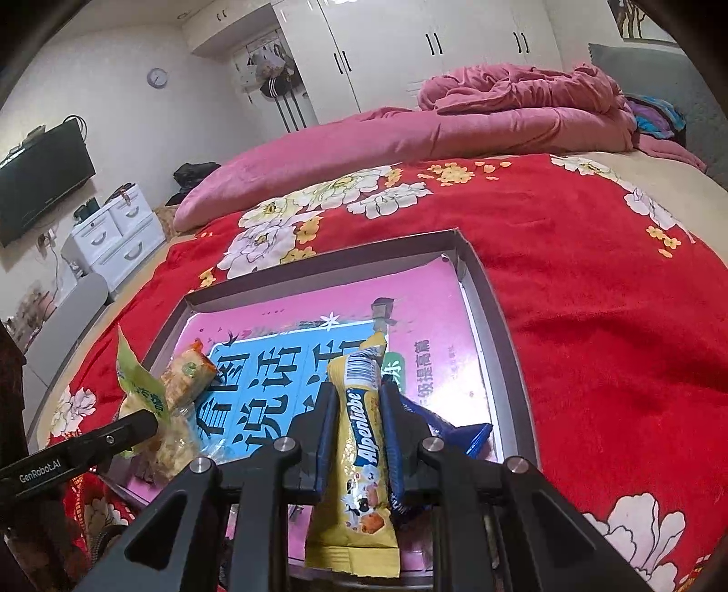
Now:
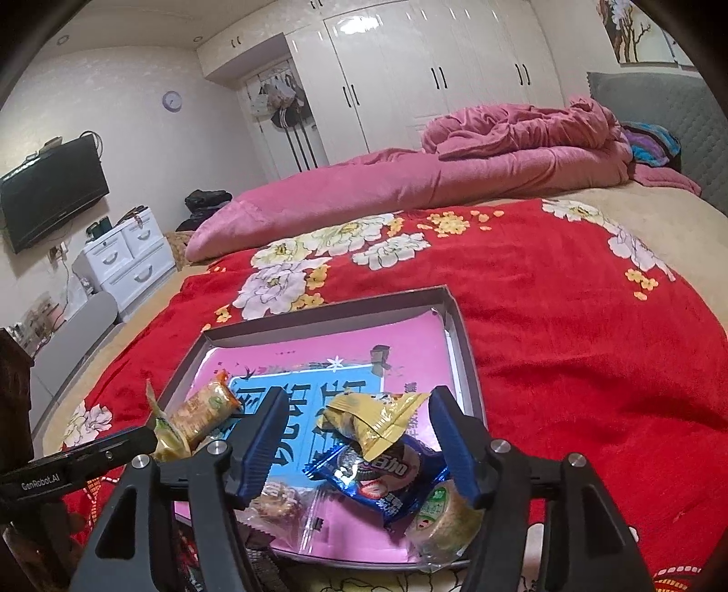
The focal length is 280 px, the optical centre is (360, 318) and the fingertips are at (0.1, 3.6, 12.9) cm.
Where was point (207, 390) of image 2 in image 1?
[181, 358]
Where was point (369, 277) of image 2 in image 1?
[366, 226]
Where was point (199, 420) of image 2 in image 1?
[173, 392]
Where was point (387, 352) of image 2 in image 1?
[392, 305]
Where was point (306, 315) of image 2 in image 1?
[296, 268]
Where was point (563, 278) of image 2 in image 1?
[583, 228]
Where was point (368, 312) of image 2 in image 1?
[367, 261]
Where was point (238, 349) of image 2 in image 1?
[221, 312]
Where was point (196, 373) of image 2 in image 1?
[176, 342]
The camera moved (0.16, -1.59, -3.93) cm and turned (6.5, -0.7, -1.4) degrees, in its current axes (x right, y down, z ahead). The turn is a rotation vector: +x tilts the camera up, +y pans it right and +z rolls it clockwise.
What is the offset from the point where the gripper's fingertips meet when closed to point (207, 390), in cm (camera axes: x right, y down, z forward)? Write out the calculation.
Match in image 1: (181, 358)
Lens distortion: too large to triangulate
Estimated depth ≈ 23.2 cm
Right of the camera ≈ -14.7 cm
Down from the camera ≈ 6.8 cm
Offset = (right, down, depth) − fingertips = (-14.7, 6.8, 23.2) − (0.1, 3.6, 12.9) = (-14.8, 3.2, 10.3) cm
Between the fingers? no
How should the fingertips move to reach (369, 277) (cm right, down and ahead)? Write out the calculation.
Match in image 1: (366, 226)
Lens distortion: too large to triangulate
Estimated depth ≈ 34.4 cm
Right of the camera = (x − centre x) × depth / focal length = (369 − 360) × 34.4 / 280 = 1.1 cm
Down from the camera = (y − centre y) × depth / focal length = (277 − 318) × 34.4 / 280 = -5.0 cm
Offset = (right, down, depth) − fingertips = (1.1, -5.0, 34.4) − (0.1, 3.6, 12.9) = (1.0, -8.6, 21.5) cm
Between the fingers? no
